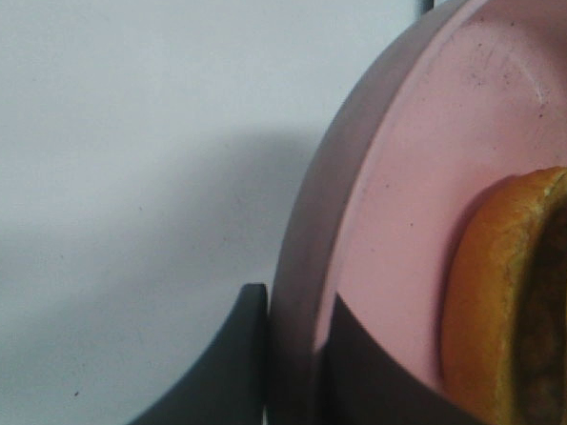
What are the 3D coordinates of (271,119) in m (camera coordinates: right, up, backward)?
(-0.008, 0.058, -0.292)

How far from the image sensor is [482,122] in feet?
0.521

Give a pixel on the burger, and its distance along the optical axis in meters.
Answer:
(505, 315), 0.144 meters

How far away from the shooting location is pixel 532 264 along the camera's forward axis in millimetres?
148

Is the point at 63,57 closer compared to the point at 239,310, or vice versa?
the point at 239,310

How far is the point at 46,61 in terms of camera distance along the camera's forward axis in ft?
0.702

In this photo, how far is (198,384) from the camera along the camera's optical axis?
73 millimetres

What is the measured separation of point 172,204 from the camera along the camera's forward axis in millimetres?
259

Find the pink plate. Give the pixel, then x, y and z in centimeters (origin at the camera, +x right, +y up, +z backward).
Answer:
(400,201), at (3.6, 0.3, -14.7)

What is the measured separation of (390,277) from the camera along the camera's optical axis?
14.8 cm

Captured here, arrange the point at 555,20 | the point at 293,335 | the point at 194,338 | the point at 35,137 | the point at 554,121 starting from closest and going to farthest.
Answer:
the point at 293,335 → the point at 555,20 → the point at 554,121 → the point at 35,137 → the point at 194,338

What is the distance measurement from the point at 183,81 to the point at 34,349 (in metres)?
0.150

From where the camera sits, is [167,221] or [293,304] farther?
[167,221]

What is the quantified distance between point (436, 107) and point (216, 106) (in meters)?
0.149

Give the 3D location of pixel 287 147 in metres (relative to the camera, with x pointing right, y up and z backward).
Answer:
(0.002, 0.042, -0.305)

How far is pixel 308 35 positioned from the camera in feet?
0.979

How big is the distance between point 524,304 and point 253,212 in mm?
177

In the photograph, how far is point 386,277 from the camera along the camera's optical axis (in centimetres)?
14.7

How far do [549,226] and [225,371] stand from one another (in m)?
0.121
